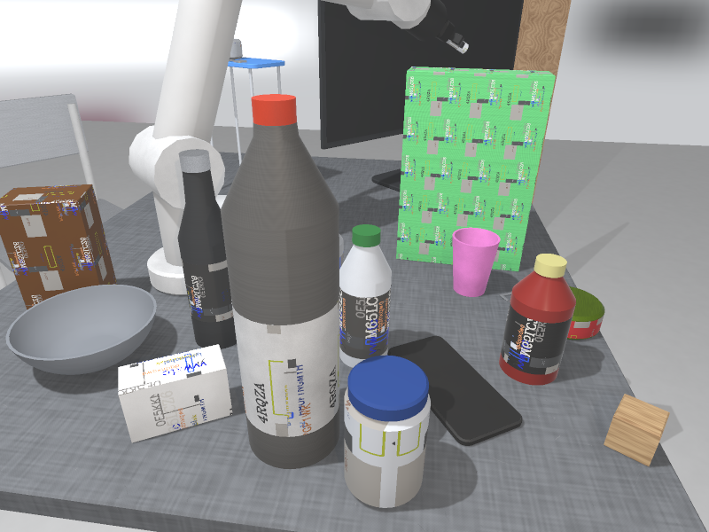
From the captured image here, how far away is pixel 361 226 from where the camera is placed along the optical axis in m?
0.516

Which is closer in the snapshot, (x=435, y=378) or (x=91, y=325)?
(x=435, y=378)

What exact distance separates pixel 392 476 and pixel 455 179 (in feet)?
1.540

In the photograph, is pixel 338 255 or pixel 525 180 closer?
pixel 338 255

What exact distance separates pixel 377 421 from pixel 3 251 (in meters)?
1.577

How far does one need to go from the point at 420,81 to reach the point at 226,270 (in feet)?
1.224

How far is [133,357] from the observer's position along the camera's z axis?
0.573 m

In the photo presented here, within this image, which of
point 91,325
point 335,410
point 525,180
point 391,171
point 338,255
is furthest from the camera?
point 391,171

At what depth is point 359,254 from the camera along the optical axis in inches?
19.94

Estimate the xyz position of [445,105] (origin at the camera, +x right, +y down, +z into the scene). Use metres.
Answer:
(0.127, -0.224, 0.682)

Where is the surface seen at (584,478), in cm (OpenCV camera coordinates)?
(20.3, 18.8, 43.1)

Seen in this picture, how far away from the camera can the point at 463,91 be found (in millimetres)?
669

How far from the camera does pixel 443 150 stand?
2.331ft

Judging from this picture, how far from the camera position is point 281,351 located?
1.231ft

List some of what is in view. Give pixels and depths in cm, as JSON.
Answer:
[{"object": "bottle", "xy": [364, 298], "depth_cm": 51.4}, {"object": "box", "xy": [470, 158], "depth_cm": 70.8}]

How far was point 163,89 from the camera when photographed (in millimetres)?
625

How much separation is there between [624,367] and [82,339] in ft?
5.770

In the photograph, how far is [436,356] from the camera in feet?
1.860
